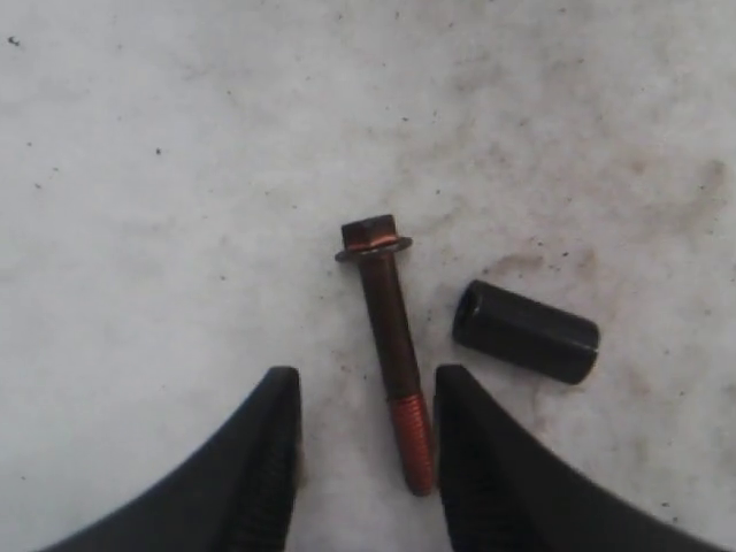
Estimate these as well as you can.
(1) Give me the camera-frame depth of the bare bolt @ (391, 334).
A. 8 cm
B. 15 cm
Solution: B
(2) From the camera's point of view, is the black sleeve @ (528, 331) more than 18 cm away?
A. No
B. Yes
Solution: A
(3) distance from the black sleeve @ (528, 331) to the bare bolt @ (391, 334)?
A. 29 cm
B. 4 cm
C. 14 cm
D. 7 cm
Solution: B
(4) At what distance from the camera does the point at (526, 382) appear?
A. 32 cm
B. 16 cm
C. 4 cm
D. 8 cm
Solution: B
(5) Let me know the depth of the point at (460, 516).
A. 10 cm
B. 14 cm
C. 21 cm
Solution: A
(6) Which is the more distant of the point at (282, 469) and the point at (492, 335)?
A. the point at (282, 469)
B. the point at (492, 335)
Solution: B
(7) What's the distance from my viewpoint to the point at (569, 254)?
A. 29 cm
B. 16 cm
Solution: B
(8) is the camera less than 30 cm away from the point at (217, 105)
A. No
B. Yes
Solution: B
